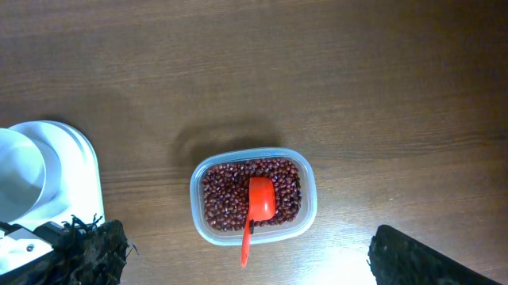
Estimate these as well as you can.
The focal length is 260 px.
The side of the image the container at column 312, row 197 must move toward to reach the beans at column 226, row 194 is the left.
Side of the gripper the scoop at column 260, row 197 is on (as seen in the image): right
